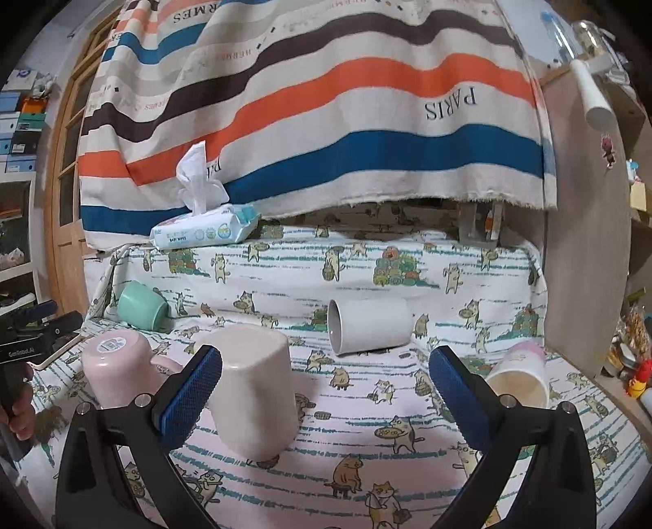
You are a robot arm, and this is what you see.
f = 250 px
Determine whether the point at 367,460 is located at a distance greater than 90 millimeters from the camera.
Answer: Yes.
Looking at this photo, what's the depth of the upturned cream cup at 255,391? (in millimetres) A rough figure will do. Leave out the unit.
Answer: 155
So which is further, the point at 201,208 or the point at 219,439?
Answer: point at 201,208
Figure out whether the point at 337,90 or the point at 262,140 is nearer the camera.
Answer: point at 337,90
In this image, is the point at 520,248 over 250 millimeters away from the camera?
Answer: Yes.
